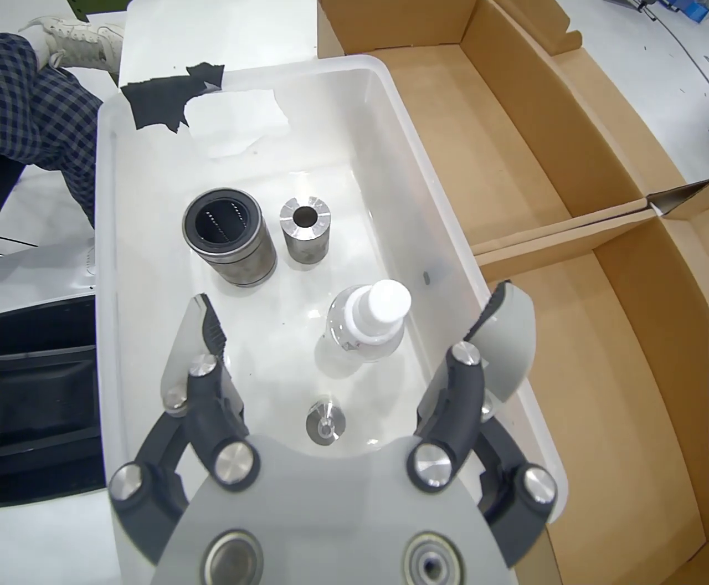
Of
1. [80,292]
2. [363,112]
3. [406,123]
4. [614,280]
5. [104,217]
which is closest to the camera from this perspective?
[104,217]

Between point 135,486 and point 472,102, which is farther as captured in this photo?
point 472,102

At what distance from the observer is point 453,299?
161mm

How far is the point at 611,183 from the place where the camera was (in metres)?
0.229

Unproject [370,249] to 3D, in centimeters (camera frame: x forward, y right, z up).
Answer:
(24.8, 2.3, 3.0)

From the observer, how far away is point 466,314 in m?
0.151

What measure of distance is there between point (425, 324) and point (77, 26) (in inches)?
29.44

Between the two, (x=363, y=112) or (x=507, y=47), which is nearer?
(x=363, y=112)

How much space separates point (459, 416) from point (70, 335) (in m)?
0.719

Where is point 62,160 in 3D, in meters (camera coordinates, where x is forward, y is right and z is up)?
(0.446, -0.512, 0.219)

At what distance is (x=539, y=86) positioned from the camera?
0.267 m

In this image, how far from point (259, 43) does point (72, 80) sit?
38.8 centimetres

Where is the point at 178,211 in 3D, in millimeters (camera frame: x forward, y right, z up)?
(244, -155, 65)

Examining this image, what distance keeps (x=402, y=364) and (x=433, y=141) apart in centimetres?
24.2

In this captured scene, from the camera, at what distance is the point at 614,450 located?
204mm

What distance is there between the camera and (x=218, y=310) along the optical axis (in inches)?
8.71

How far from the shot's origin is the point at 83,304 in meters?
0.434

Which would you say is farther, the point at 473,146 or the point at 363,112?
the point at 473,146

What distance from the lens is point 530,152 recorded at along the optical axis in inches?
11.60

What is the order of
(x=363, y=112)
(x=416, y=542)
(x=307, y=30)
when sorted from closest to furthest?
(x=416, y=542)
(x=363, y=112)
(x=307, y=30)

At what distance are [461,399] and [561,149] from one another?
0.325 meters

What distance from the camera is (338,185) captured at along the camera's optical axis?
10.45 inches

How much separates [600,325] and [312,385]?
0.277 metres
